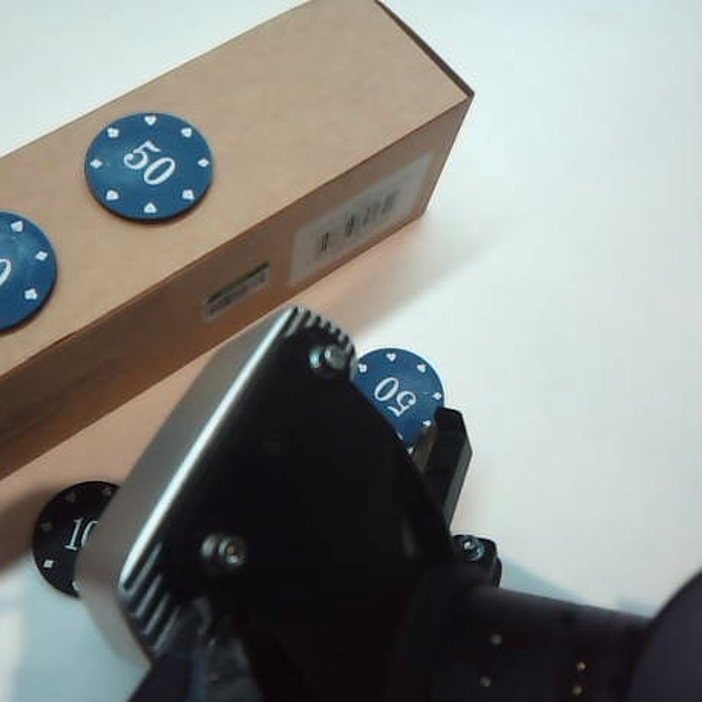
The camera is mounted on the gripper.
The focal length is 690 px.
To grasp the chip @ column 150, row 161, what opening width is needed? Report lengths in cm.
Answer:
3.9 centimeters
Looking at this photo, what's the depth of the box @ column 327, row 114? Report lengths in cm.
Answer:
22.7 centimeters
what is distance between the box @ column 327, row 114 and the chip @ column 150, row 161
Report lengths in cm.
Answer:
6.0 centimeters
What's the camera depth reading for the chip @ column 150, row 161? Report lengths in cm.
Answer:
21.4 centimeters
